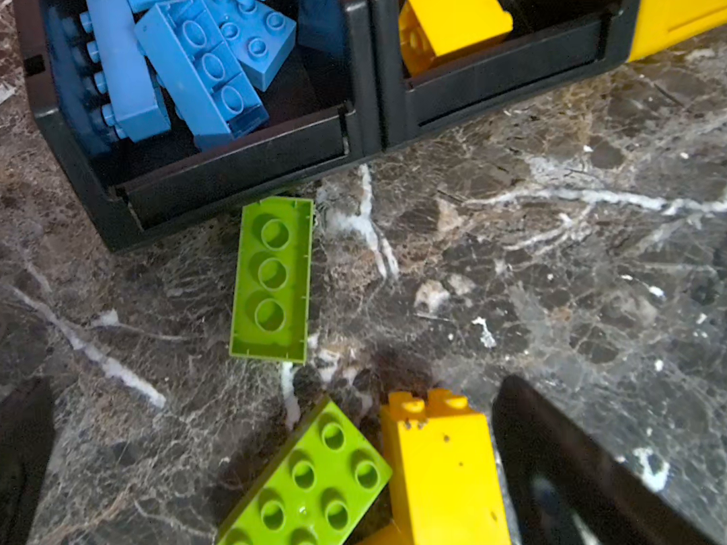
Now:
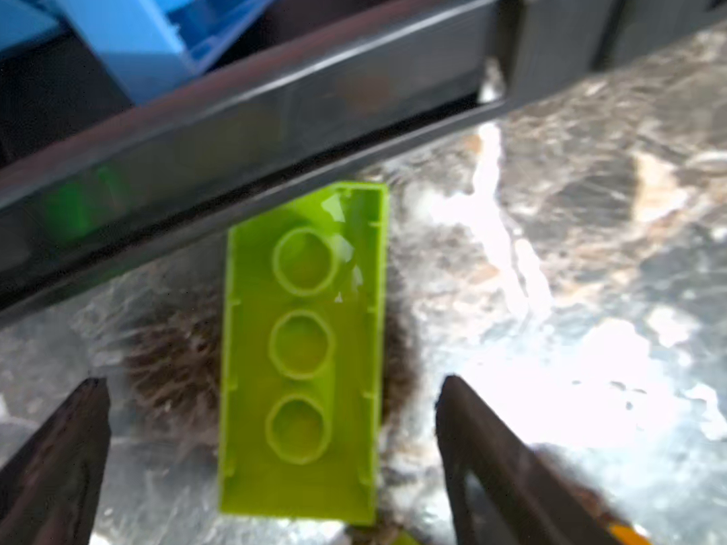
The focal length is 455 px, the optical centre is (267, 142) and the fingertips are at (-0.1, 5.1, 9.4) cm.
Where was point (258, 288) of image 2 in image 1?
[254, 245]
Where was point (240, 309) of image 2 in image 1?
[245, 253]
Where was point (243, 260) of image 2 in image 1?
[247, 231]
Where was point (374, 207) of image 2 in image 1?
[308, 209]
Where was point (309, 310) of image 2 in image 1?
[277, 258]
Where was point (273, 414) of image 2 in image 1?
[258, 307]
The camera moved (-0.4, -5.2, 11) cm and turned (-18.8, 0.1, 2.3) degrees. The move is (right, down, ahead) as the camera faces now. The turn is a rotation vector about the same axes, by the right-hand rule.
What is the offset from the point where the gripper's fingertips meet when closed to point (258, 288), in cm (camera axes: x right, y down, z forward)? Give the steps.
In image 1: (254, 245)
Lens distortion: small
Corrected for the turn = (254, 245) rotated by (18.8, -0.1, -2.3) degrees = (255, 94)
Disparity in y = 94 − 288 = -194 px
Pixels from centre = 94 − 142 = -48 px
Depth = (focal length × move down − pixels from centre × move ahead) / disparity = (455 × (-5.2) − (-48) × 11) / (-194) = (-2366 − (-528)) / (-194) = -1838 / (-194) = 9.5 cm
Right of the camera = (x − centre x) × depth / focal length = (258 − 267) × 9.5 / 455 = -0.2 cm
Down from the camera = (y − centre y) × depth / focal length = (288 − 142) × 9.5 / 455 = 3.0 cm
Offset = (right, down, depth) − fingertips = (-0.2, 3.0, 9.5) − (-0.1, 5.1, 9.4) = (-0.1, -2.1, 0.1) cm
Would the fingertips close on that exact spot? no
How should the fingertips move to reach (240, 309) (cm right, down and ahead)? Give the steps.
In image 1: (245, 253)
Lens distortion: small
Corrected for the turn = (245, 253) rotated by (18.8, -0.1, -2.3) degrees = (246, 102)
Disparity in y = 102 − 309 = -207 px
Pixels from centre = 102 − 142 = -40 px
Depth = (focal length × move down − pixels from centre × move ahead) / disparity = (455 × (-5.2) − (-40) × 11) / (-207) = (-2366 − (-440)) / (-207) = -1926 / (-207) = 9.3 cm
Right of the camera ≈ -0.6 cm
Down from the camera ≈ 3.2 cm
Offset = (right, down, depth) − fingertips = (-0.6, 3.2, 9.3) − (-0.1, 5.1, 9.4) = (-0.5, -1.9, -0.1) cm
Would the fingertips close on that exact spot? maybe
